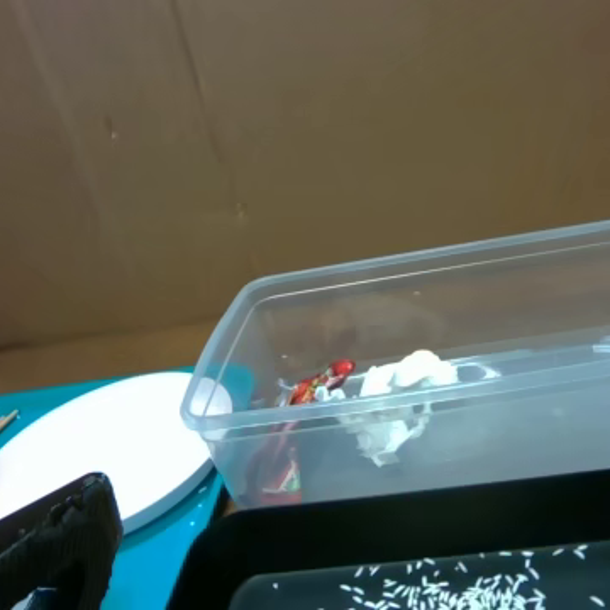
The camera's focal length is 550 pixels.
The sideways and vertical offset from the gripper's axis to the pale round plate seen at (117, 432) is 216 mm to the left and 213 mm down.
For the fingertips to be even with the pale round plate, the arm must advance 292 mm.
